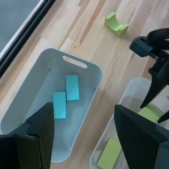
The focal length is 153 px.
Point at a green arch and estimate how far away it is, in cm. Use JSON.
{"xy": [116, 22], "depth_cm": 42.1}
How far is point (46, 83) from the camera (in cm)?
37.6
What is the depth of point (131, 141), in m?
0.080
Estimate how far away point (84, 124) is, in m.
0.347
